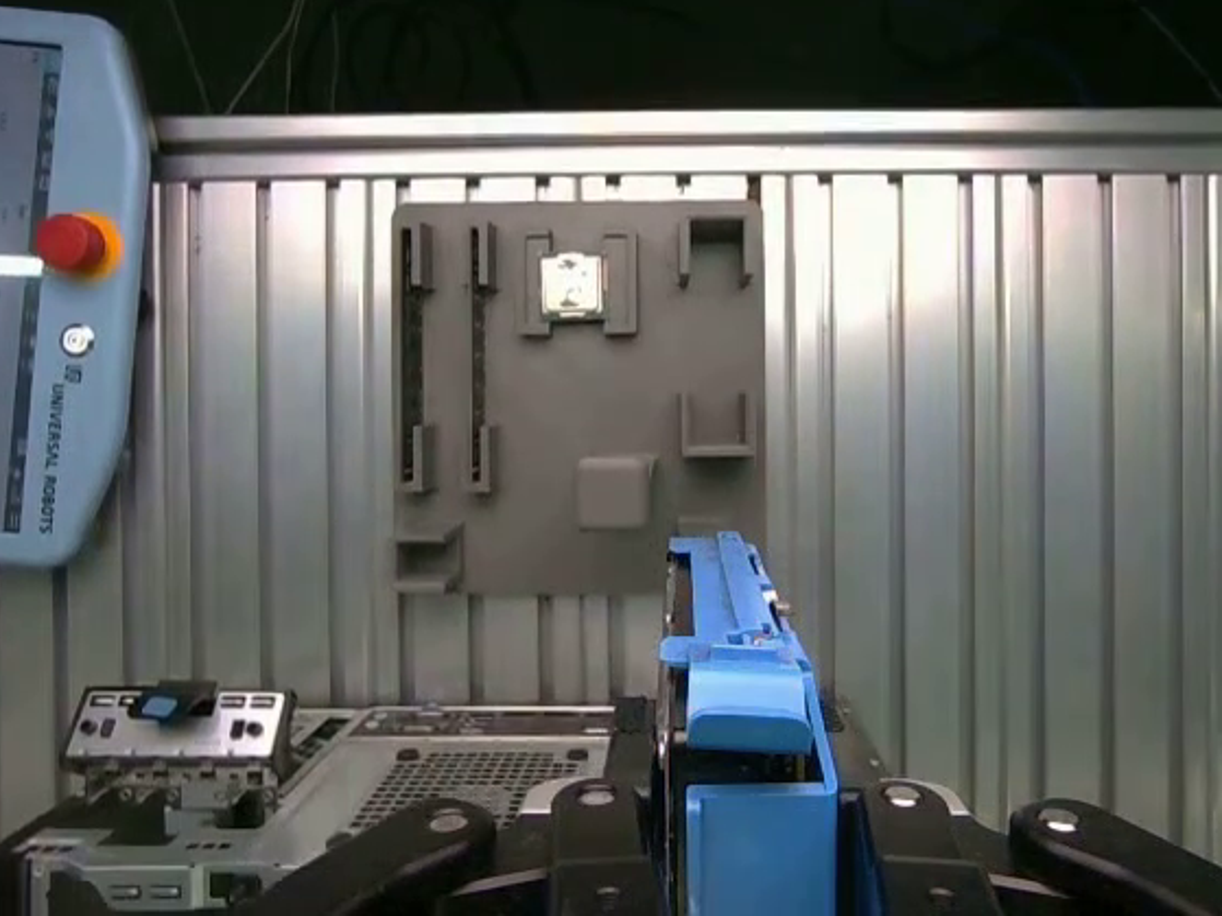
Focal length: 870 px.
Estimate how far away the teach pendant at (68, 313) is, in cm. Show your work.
True size ~ 29.0 cm
Endpoints: (68, 14), (68, 558)
Size in the image = 558 - 14 = 544 px
Depth = focal length * true size / size in the image = 870 * 29.0 / 544 = 46.4 cm
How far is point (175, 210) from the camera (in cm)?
48.8
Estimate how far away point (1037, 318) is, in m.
0.491
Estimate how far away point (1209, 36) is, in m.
1.332
